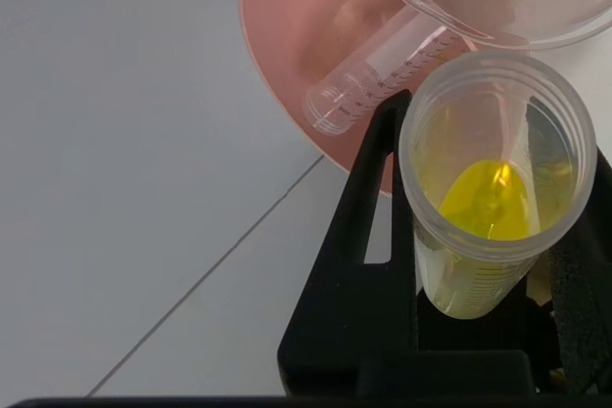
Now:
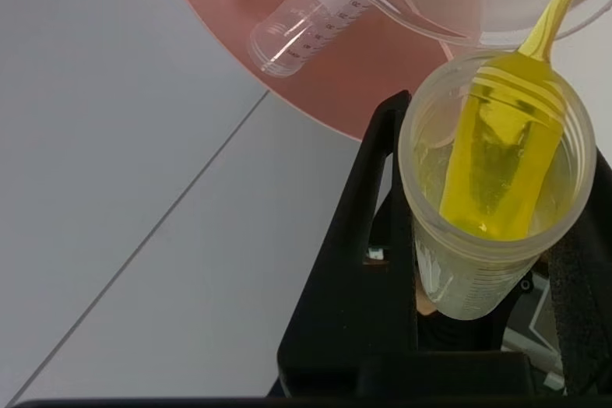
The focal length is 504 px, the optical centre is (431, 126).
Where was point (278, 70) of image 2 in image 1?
[329, 127]
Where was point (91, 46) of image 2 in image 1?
[160, 101]
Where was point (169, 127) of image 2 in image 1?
[215, 189]
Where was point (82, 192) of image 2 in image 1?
[125, 244]
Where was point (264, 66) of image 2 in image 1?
[316, 123]
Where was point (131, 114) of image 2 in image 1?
[183, 171]
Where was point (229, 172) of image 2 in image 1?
[263, 245]
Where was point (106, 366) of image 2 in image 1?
out of view
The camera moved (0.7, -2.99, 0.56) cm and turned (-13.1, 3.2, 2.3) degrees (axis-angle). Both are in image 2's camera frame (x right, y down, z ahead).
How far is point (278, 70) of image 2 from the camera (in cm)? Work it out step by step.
Same point in image 1: (329, 127)
Lens distortion: small
Without the rotation = (329, 127) rotated by (13.1, -3.2, -2.3) degrees = (294, 14)
Parallax in y = 14 − 70 = -56 px
Pixels from centre = 14 − 126 = -112 px
Depth = (focal length × move down − pixels from centre × move ahead) / parallax = (504 × (-2.99) − (-112) × 0.56) / (-56) = (-1506.96 − (-62.72)) / (-56) = -1444.24 / (-56) = 25.8 cm
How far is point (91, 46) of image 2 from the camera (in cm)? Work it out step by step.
Same point in image 1: (160, 101)
Lens distortion: small
Without the rotation = (160, 101) rotated by (13.1, -3.2, -2.3) degrees = (108, -8)
Parallax in y = -8 − 46 = -54 px
Pixels from centre = -8 − 126 = -134 px
Depth = (focal length × move down − pixels from centre × move ahead) / parallax = (504 × (-2.99) − (-134) × 0.56) / (-54) = (-1506.96 − (-75.04)) / (-54) = -1431.92 / (-54) = 26.5 cm
